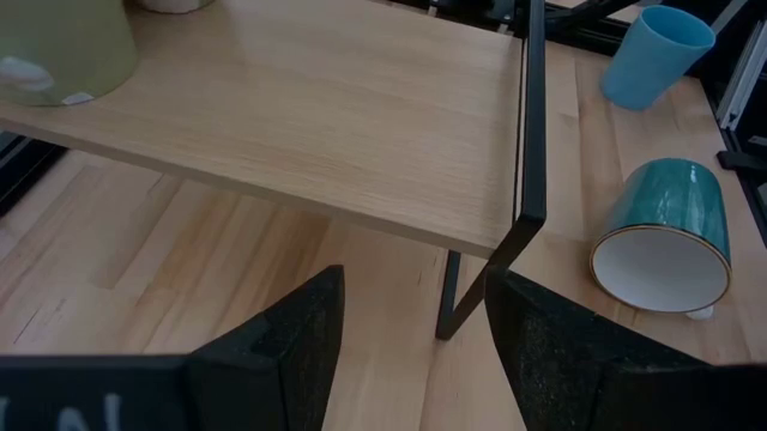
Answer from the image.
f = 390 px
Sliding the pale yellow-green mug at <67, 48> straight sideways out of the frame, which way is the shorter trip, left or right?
left

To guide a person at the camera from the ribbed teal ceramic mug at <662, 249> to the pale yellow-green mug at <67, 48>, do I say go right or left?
left

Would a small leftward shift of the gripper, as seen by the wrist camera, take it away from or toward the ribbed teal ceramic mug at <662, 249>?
away from

